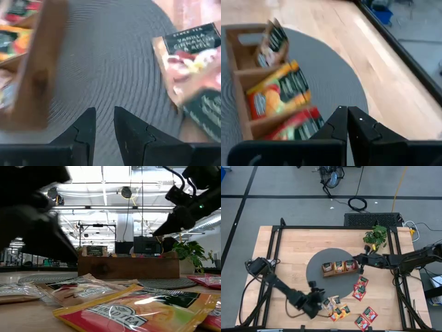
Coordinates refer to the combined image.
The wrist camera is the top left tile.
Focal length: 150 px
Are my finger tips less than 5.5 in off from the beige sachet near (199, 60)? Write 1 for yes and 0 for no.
1
